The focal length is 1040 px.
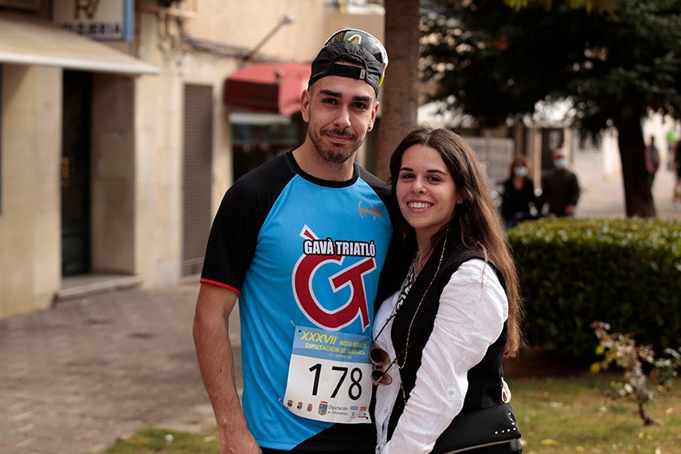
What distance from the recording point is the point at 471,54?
1159cm

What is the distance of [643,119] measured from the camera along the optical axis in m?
14.0

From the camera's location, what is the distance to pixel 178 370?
28.0 ft

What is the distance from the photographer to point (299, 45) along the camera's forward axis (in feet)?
59.2

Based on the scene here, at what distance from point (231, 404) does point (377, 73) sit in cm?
104

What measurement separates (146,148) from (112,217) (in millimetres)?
960

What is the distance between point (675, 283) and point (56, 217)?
6868 millimetres

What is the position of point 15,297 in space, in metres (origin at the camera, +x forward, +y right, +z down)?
(10.91, -3.42, 0.74)

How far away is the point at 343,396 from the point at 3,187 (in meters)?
8.59

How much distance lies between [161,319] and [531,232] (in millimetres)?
4421

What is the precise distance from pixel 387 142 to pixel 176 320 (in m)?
5.78

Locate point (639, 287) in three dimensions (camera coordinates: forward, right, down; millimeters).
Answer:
(7833, 2270, 462)

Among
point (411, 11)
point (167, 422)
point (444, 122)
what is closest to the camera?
point (411, 11)

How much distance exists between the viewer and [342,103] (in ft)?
9.73

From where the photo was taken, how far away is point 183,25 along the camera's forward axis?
13.8 metres

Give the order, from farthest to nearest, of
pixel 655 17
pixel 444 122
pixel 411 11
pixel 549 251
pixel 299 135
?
pixel 299 135 → pixel 444 122 → pixel 655 17 → pixel 549 251 → pixel 411 11

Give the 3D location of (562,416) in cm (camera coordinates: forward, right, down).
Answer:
(680, 146, 125)

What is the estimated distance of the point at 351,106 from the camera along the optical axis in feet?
9.77

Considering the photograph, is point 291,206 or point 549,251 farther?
point 549,251

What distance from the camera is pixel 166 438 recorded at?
632 cm

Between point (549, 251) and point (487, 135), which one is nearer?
point (549, 251)

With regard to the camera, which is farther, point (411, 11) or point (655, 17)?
point (655, 17)

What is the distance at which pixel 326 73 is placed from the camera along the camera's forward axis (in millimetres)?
2994
